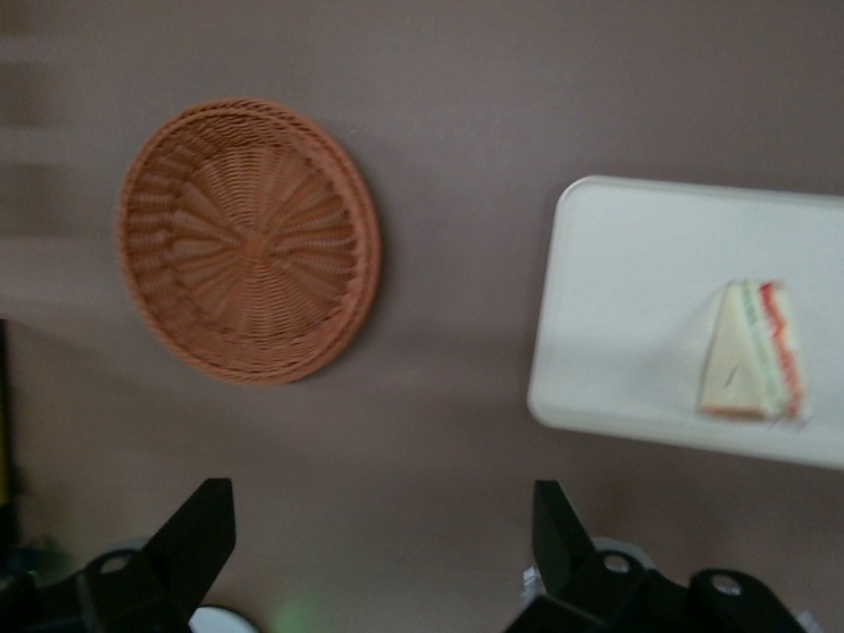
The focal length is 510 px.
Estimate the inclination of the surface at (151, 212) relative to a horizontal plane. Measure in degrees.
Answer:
About 53 deg
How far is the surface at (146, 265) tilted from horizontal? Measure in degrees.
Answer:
About 56 deg
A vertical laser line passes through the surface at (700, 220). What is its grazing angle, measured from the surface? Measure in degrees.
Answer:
About 90 deg
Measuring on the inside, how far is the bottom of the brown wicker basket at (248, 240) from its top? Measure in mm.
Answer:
About 43 mm
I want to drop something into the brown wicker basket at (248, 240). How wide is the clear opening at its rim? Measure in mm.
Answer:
About 273 mm
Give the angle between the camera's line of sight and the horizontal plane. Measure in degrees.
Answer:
About 76 deg
